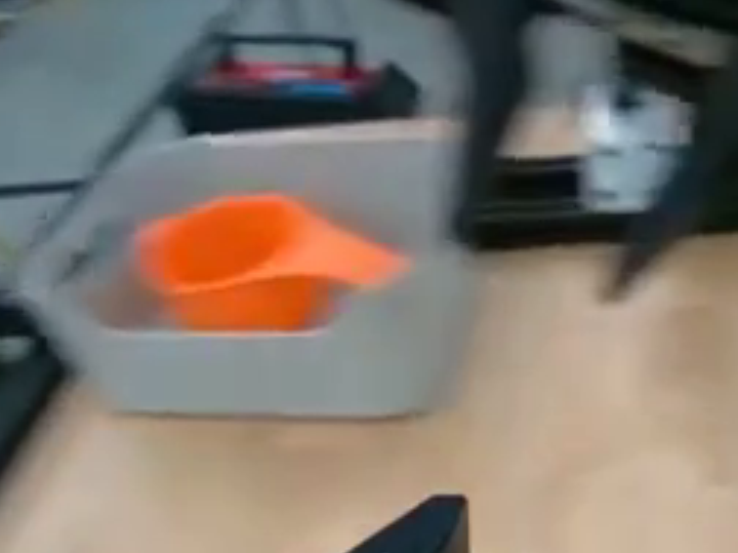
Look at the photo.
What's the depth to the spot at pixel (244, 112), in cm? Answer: roughly 199.2 centimeters
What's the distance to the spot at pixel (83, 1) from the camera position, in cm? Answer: roughly 410.3 centimeters
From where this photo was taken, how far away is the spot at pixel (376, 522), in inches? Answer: roughly 15.9 inches
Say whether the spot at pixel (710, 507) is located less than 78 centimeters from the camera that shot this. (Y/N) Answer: Y
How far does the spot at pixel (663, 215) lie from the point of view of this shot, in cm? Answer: roughly 24.6 centimeters
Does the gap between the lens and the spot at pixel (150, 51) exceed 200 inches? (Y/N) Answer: N
